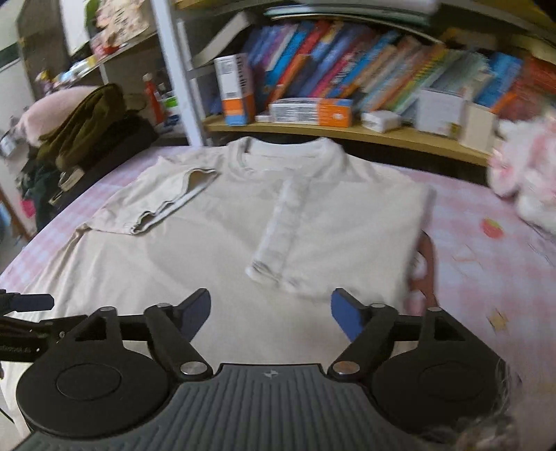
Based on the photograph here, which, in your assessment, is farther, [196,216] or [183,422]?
[196,216]

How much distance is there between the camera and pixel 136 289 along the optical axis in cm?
24.9

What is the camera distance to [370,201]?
0.303 meters

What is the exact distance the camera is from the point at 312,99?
431 millimetres

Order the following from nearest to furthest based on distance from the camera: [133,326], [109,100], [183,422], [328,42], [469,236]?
[183,422]
[133,326]
[469,236]
[328,42]
[109,100]

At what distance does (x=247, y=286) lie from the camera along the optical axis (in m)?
0.236

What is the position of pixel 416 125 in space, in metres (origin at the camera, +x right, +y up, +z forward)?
(0.252, 0.183, 0.369)

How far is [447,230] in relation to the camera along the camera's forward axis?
25.1 cm

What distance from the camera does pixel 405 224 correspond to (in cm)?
26.4

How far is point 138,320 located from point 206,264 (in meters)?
0.184

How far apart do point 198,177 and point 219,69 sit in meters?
0.218

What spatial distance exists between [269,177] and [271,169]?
26 millimetres

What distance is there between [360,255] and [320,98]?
1.084ft

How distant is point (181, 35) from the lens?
406 mm

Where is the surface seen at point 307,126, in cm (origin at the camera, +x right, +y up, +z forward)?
(6.7, 18.6, 43.0)

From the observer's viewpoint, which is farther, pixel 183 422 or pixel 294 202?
pixel 294 202

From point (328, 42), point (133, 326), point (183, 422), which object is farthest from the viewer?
point (328, 42)

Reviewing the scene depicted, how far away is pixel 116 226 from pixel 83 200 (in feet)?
0.732

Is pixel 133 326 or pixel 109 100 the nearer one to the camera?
pixel 133 326

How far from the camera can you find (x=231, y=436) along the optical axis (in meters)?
0.036

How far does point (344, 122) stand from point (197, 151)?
295 mm

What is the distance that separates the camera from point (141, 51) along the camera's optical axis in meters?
0.673

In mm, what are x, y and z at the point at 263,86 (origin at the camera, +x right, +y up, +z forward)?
(-12, 296, 470)
